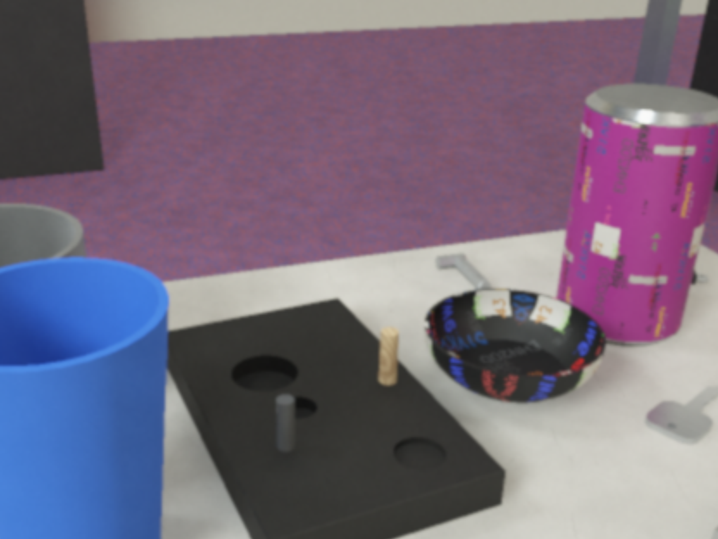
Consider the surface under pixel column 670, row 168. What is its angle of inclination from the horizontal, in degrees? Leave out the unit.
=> 90
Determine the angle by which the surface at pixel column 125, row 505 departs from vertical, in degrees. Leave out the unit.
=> 6
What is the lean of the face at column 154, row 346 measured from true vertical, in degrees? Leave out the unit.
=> 6
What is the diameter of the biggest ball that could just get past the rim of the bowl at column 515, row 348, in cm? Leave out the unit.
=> 7.9
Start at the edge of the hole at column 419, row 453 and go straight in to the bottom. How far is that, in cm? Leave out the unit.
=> 0.3
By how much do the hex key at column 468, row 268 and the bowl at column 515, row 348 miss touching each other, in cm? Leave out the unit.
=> 5.4
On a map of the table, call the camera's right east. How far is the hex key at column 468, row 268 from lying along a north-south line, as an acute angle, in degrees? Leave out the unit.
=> 19
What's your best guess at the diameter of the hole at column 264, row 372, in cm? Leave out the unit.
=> 3.0
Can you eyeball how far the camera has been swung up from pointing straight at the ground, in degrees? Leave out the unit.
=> 65
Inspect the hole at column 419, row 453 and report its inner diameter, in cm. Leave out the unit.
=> 2.1
